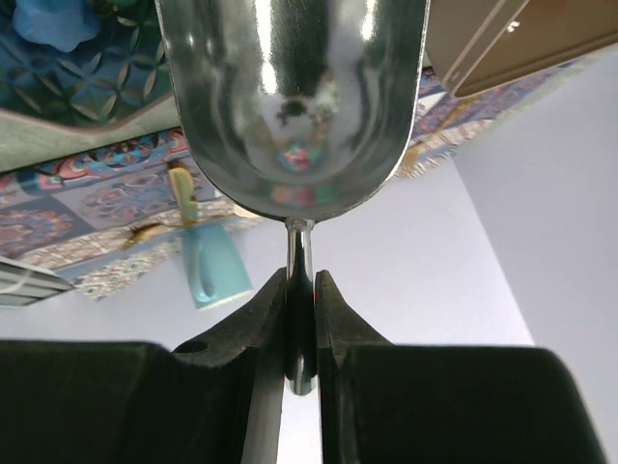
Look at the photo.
Query: How far is the spot at pixel column 491, row 76 located from the spot at pixel column 600, row 118? [metres]
Result: 0.424 meters.
Query: How far is the spot at pixel column 153, row 102 located from the spot at pixel column 158, row 248? [metres]
Result: 0.439 meters.
Query: How far is the spot at pixel column 236, row 191 located from the spot at pixel column 217, row 121? [metres]
Result: 0.023 meters.
Query: Give me the range from the camera to the spot at pixel column 600, row 118. [metres]
Result: 0.518 meters.
Query: Guess how far the spot at pixel column 236, row 191 is from the lens. [metres]
Result: 0.127 meters.
Query: What's the camera depth reading for the spot at pixel column 491, row 76? [metres]
Result: 0.217 meters.
Query: How far does the spot at pixel column 217, row 121 lie from the point of view of this shot? [metres]
Result: 0.119 meters.
